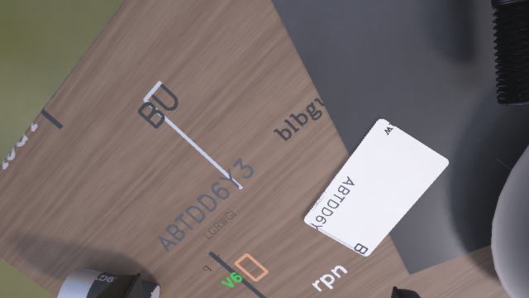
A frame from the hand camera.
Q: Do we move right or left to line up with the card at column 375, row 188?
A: right
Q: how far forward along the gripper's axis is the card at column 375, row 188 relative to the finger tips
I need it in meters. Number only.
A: 0.118
